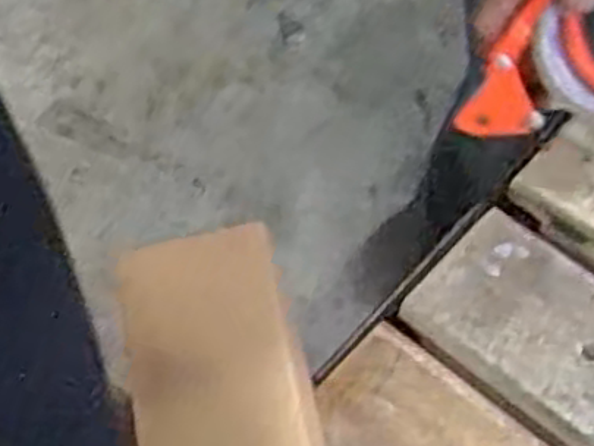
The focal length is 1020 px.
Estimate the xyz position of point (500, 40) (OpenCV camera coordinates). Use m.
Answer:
(0.102, -0.091, 0.508)

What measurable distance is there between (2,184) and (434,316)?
0.968 feet

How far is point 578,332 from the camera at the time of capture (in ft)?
1.802

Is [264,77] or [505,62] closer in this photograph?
[505,62]

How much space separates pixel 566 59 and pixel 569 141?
0.105 m

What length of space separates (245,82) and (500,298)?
33.95 inches

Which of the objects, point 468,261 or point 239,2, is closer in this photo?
point 468,261

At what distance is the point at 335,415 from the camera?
0.540 metres

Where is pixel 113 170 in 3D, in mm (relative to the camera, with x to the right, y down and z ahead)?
(-240, -68, 1347)

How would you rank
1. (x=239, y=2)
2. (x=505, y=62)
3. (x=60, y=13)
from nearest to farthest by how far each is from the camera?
(x=505, y=62) < (x=239, y=2) < (x=60, y=13)

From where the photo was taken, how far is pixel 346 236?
129.1cm

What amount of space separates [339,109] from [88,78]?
345 mm

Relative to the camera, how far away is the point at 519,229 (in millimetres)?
589

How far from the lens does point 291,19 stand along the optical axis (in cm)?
137.5

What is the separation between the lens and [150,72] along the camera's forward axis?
56.48 inches

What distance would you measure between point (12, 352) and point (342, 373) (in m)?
0.238

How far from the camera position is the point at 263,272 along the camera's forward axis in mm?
486

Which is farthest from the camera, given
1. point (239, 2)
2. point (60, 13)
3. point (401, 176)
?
point (60, 13)

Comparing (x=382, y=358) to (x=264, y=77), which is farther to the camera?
(x=264, y=77)

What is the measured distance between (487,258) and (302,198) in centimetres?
75.5

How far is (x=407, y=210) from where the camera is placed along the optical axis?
124.8 centimetres

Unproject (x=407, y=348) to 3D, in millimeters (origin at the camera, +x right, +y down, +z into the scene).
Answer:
(60, 69, 557)

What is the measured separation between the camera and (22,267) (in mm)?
344
